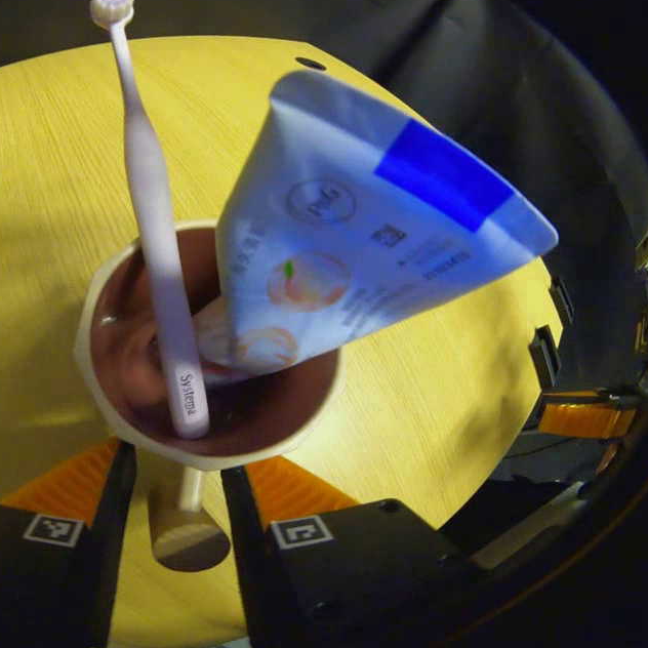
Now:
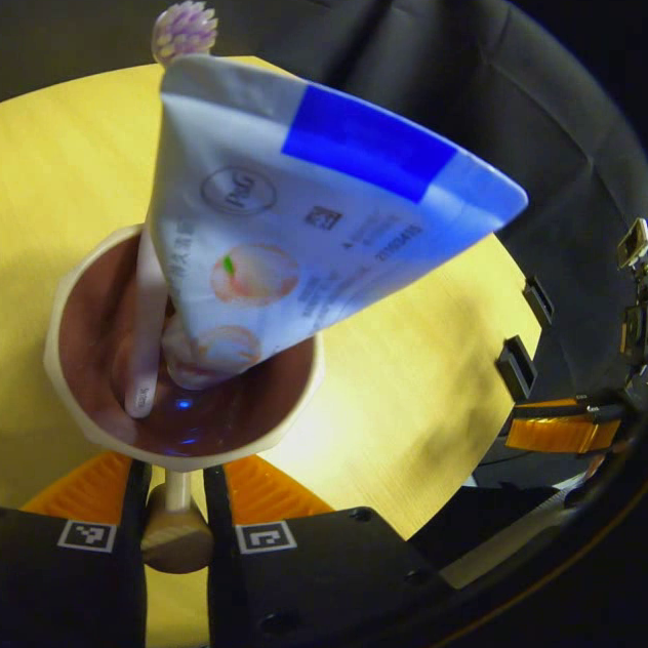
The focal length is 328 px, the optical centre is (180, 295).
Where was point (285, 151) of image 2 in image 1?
moved
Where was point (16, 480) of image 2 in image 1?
[61, 436]
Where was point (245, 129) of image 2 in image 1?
moved
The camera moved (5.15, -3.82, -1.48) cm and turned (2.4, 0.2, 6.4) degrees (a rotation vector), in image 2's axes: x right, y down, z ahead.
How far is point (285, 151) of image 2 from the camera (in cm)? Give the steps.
In image 1: it moved, so can't triangulate
Depth ~ 3.8 cm
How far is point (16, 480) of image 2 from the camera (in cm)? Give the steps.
In image 1: (61, 436)
Lens distortion: too large to triangulate
Depth ~ 15.8 cm
